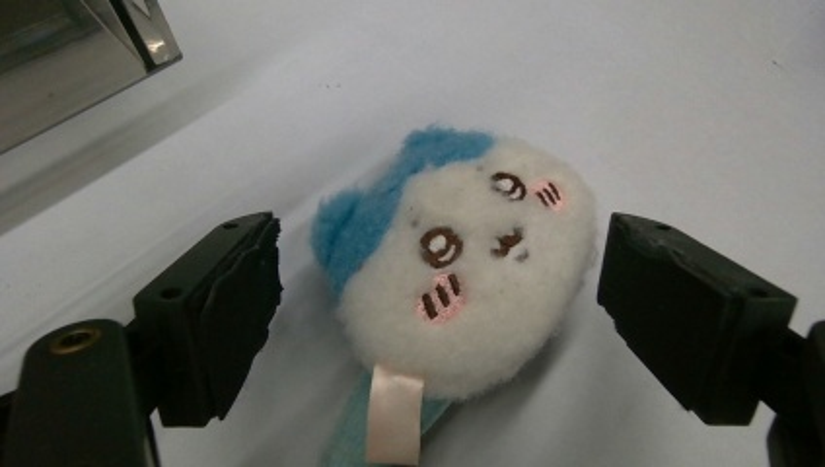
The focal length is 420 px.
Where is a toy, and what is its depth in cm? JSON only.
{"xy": [462, 263], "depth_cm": 8.2}
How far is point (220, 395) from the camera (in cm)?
6.9
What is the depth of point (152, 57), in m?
0.085
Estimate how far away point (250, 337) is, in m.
0.080
